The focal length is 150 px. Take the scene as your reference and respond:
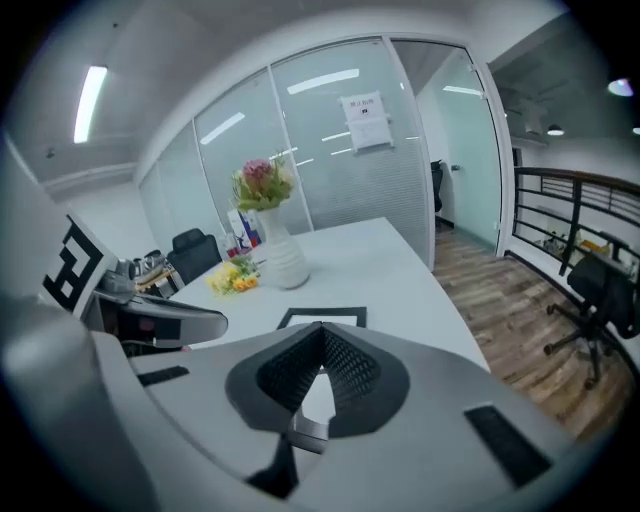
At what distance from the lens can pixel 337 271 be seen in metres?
0.407

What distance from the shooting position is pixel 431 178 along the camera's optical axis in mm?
1068

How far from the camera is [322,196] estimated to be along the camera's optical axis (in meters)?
1.322

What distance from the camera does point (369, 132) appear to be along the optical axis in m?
1.021

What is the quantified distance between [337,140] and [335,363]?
143.9cm

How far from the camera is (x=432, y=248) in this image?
132.4cm

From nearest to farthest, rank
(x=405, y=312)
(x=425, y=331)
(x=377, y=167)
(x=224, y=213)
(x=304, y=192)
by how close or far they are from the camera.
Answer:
(x=425, y=331) < (x=405, y=312) < (x=377, y=167) < (x=304, y=192) < (x=224, y=213)

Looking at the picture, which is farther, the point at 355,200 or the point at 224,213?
the point at 224,213

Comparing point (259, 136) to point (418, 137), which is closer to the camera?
point (418, 137)

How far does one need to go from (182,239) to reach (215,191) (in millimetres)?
667

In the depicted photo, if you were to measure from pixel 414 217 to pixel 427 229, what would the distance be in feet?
0.612

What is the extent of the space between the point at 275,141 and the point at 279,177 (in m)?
1.264

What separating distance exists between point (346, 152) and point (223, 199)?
1411 mm

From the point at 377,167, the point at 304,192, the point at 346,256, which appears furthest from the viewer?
the point at 304,192

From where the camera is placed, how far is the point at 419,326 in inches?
7.30

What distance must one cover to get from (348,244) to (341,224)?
0.861 metres

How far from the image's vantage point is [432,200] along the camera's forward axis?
1140mm

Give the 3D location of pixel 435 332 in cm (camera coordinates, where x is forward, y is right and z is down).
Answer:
(16.6, 15.7, 11.2)

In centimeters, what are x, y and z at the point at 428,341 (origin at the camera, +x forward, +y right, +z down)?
(15.9, 14.1, 11.9)

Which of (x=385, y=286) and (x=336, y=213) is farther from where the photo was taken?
(x=336, y=213)

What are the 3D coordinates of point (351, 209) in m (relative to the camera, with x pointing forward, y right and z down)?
(1.327, 0.263, -0.385)

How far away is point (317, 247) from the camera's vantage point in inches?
24.99

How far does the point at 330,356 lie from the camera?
0.296 feet
